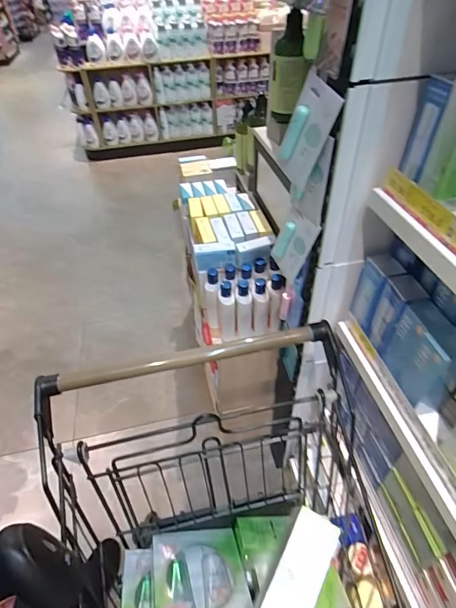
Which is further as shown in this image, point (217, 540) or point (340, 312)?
point (340, 312)

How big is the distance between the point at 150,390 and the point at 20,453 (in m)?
0.523

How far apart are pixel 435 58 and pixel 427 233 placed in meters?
0.235

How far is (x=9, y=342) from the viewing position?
1.803 meters

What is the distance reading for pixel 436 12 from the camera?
423mm

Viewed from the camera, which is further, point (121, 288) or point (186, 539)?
point (121, 288)

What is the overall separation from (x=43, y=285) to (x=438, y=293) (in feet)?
6.656

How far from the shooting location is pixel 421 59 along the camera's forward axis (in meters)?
0.476

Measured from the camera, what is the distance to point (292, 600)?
400 millimetres

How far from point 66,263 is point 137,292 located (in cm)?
53.9

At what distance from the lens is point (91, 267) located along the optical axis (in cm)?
220.9

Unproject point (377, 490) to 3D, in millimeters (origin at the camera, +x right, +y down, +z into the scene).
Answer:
(301, 374, 758)

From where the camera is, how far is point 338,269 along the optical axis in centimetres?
68.4

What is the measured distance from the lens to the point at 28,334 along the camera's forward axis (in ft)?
5.977

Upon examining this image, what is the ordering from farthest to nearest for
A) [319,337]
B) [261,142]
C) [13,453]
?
[13,453], [261,142], [319,337]

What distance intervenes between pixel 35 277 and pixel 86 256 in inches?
12.45

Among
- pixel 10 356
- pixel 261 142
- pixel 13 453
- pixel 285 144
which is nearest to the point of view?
pixel 285 144

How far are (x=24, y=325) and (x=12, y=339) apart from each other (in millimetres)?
86

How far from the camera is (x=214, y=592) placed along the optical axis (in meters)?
0.554

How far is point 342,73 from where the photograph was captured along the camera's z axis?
439 millimetres

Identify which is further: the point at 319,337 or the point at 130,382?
the point at 130,382

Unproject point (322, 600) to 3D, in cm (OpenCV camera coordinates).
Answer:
(13.7, 42.7, 55.0)

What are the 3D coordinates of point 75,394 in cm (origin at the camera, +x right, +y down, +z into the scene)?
(-62.1, 36.3, 150.5)
